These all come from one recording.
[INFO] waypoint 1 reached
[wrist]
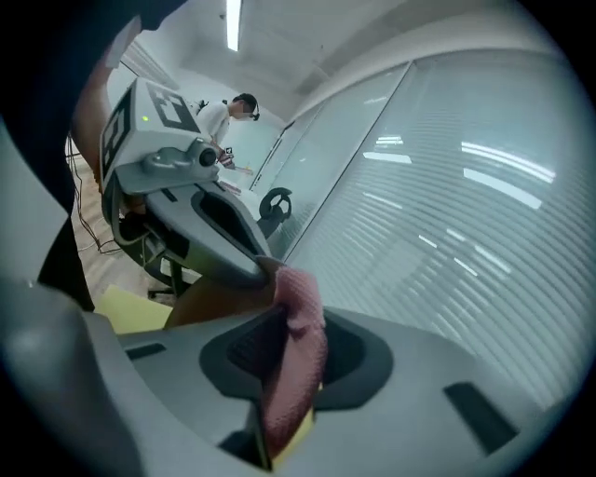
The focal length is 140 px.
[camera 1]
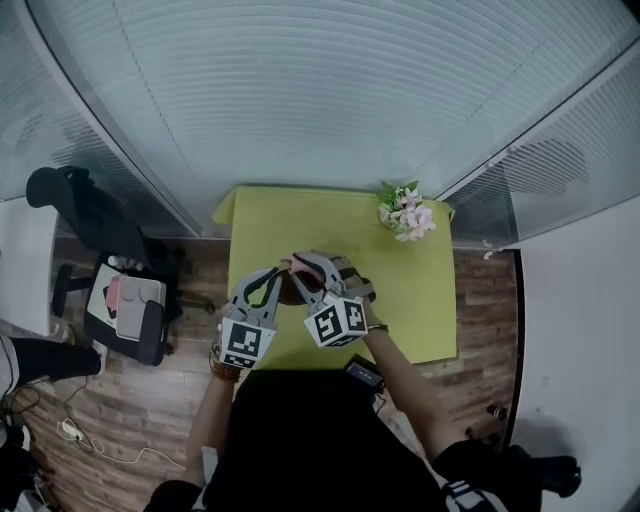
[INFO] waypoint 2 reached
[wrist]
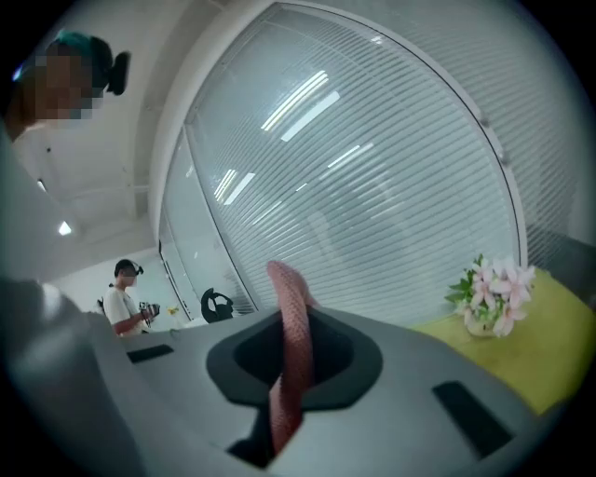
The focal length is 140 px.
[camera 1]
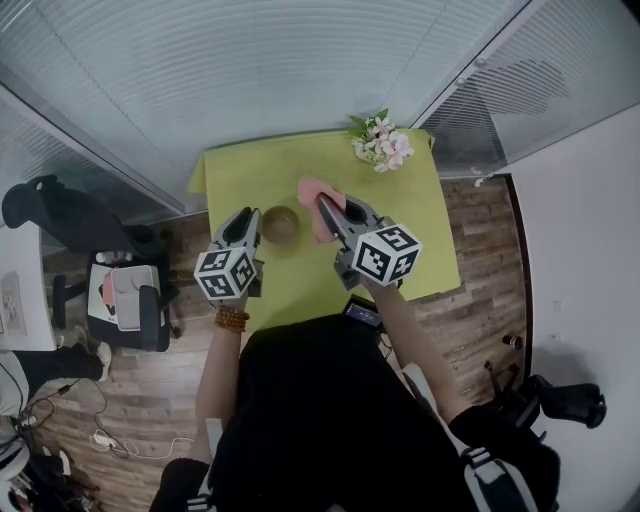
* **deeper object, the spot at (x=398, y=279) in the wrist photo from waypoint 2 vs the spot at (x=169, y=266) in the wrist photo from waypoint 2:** The spot at (x=169, y=266) in the wrist photo from waypoint 2.
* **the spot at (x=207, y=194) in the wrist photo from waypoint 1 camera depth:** 0.108 metres.
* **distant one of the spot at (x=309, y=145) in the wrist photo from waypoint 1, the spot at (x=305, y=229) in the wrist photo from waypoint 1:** The spot at (x=309, y=145) in the wrist photo from waypoint 1.
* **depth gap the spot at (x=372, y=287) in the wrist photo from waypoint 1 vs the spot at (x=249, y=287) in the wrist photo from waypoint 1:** 0.260 metres.
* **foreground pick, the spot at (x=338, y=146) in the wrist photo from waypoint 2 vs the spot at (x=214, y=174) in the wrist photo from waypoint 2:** The spot at (x=338, y=146) in the wrist photo from waypoint 2.
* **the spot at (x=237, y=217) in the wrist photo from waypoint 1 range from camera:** 0.132 metres.
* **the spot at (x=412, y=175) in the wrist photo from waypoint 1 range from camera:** 0.346 metres.
